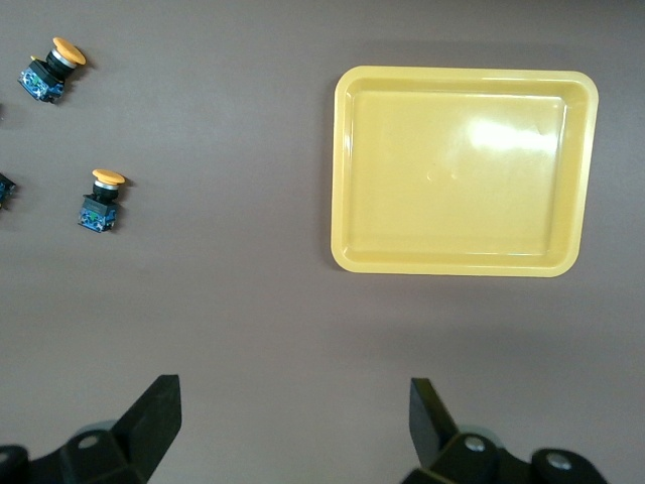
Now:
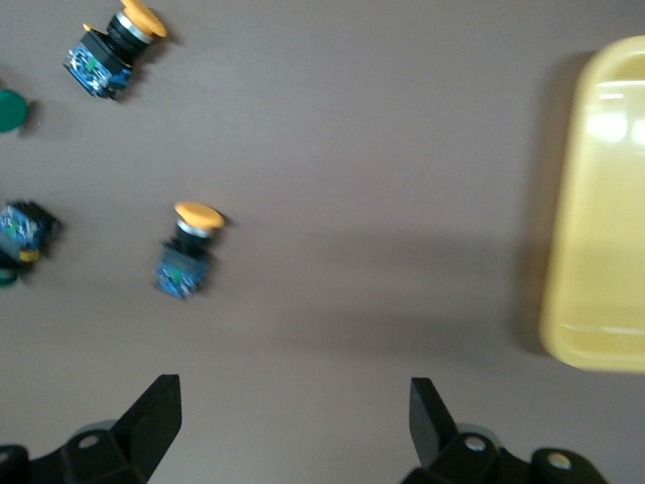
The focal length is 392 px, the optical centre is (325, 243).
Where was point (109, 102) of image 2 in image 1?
[49, 104]
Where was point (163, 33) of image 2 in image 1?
[83, 62]
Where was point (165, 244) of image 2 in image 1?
[85, 195]
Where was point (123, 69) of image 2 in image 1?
[57, 83]
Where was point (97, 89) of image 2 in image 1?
[39, 95]
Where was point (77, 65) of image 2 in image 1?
[26, 80]
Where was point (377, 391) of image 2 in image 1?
[235, 298]
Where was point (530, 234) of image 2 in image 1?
[324, 188]
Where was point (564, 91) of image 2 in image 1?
[335, 97]
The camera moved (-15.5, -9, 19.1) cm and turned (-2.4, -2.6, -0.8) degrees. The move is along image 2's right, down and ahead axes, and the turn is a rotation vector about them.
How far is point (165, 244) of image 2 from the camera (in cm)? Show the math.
In image 1: (85, 195)
Lens distortion: small
With the camera's turn undone = (85, 195) rotated by (2.4, 2.6, 0.8) degrees = (108, 177)
Shift in y = 177 - 244 = -67 px
Pixels from centre = 177 - 243 = -66 px
Depth = (focal length * move down - pixels from centre * move ahead) / shift = (392 * (-9) - (-66) * 19.1) / (-67) = (-3528 - (-1260.6)) / (-67) = -2267.4 / (-67) = 33.8 cm
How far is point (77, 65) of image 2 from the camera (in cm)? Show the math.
In image 1: (26, 80)
Lens distortion: small
With the camera's turn undone = (26, 80) rotated by (2.4, 2.6, 0.8) degrees = (50, 62)
Shift in x = 50 - 77 = -27 px
Pixels from centre = 50 - 325 = -275 px
Depth = (focal length * move right - pixels from centre * move ahead) / shift = (392 * (-15.5) - (-275) * 19.1) / (-27) = (-6076 - (-5252.5)) / (-27) = -823.5 / (-27) = 30.5 cm
